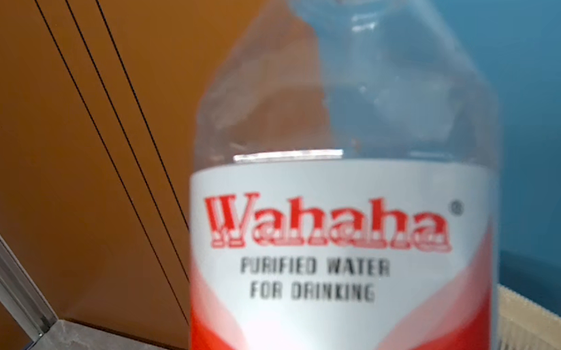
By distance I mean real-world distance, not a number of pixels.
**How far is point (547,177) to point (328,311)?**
32.8 cm

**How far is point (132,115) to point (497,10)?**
35.3 cm

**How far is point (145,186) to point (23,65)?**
16.3 cm

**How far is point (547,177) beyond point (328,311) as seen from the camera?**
26.3 cm

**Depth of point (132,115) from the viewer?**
49.5 cm

